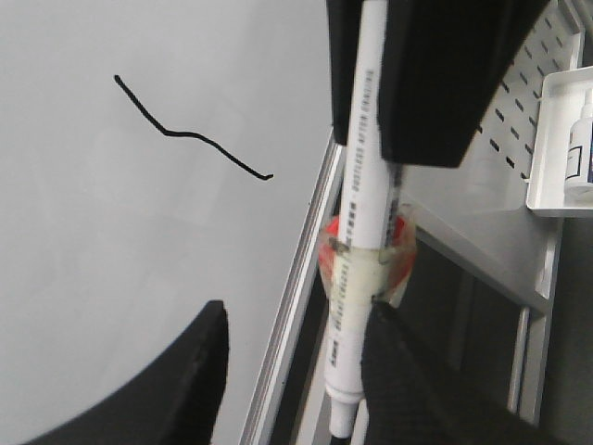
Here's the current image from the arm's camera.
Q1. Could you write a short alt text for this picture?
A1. A black gripper holds a slim white object with a dark tip above a light grey surface.

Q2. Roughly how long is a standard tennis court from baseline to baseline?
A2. About 24 metres

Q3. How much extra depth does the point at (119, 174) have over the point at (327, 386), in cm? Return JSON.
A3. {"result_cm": 9.2}

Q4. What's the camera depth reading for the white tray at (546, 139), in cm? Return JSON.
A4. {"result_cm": 59.6}

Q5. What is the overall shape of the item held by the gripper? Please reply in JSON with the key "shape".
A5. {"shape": "long and thin"}

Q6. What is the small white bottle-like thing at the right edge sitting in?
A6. It is sitting in a white tray.

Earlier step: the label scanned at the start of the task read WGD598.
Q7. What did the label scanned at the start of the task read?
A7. The label read WGD598.

